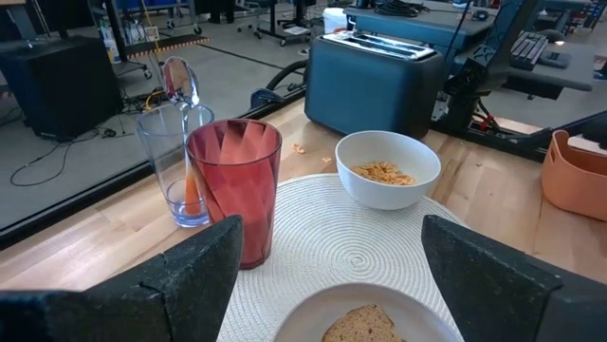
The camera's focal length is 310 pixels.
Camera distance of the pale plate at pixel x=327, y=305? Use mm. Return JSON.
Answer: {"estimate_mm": 317}
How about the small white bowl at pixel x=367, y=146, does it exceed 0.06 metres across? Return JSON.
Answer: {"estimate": true}
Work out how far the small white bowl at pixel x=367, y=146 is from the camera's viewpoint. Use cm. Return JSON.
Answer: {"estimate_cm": 49.9}
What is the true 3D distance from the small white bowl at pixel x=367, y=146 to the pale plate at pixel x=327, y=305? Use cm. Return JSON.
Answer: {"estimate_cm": 26.7}
